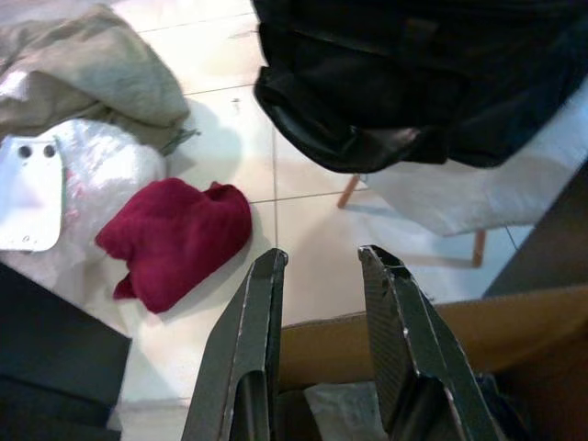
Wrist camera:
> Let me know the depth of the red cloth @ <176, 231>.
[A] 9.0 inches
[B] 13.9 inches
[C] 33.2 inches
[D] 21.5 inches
[C]
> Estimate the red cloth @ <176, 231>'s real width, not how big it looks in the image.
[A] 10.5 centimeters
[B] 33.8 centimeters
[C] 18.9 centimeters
[B]
